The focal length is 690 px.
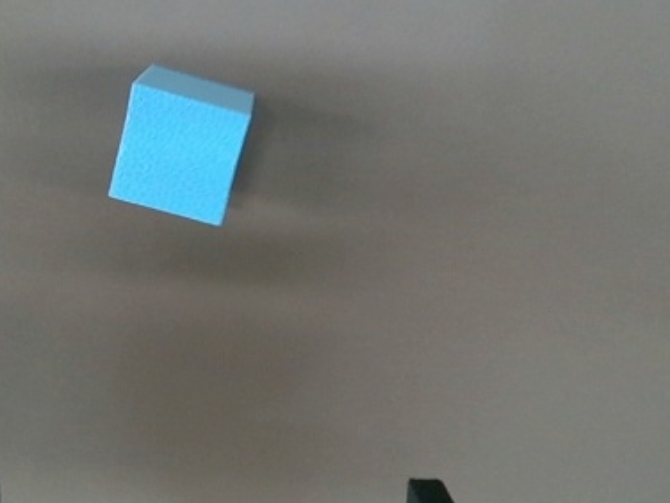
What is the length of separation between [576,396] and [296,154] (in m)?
0.26

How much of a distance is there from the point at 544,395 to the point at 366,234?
0.563 feet

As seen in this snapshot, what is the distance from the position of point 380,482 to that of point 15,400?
0.26 metres

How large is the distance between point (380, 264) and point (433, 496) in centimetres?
29.7

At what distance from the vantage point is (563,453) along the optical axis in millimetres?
509

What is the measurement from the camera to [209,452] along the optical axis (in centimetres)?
48.4

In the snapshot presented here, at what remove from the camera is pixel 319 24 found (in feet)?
1.23

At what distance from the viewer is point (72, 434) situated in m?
0.47

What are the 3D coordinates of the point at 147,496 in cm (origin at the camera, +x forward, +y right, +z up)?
(49.6, -13.7, -17.9)

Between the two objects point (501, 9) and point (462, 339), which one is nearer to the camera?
point (501, 9)

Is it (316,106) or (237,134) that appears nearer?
(237,134)

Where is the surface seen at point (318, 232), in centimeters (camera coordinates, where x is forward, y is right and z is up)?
(42.5, -1.1, 1.2)

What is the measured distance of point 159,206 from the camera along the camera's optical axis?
348mm

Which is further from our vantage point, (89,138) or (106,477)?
(106,477)

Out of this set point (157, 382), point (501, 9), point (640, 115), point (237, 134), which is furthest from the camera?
point (157, 382)

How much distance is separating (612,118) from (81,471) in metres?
0.42

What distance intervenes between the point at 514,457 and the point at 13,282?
362 millimetres

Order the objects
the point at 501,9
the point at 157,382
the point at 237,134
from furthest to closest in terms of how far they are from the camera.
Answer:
1. the point at 157,382
2. the point at 501,9
3. the point at 237,134

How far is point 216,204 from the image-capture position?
35.0cm

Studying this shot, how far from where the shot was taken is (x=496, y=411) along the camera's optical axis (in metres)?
0.49

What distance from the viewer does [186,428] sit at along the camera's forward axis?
1.557 feet

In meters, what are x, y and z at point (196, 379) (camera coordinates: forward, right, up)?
(0.459, -0.093, -0.086)

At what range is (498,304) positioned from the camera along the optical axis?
0.46 meters
